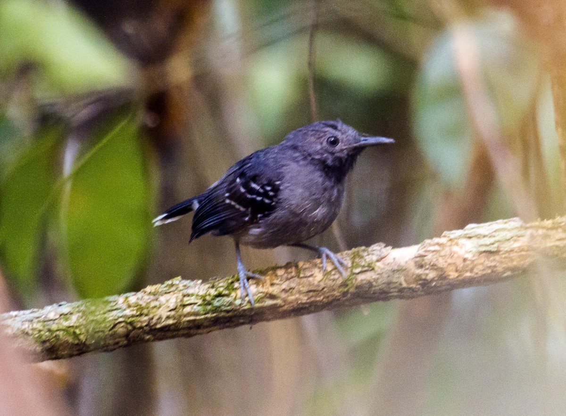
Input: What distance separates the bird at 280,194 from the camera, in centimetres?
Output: 26.8 cm.
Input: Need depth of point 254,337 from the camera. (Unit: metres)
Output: 0.280 m.
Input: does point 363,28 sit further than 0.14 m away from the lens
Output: Yes.
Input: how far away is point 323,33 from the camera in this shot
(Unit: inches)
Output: 11.4 in.
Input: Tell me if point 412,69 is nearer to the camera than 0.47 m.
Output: Yes.
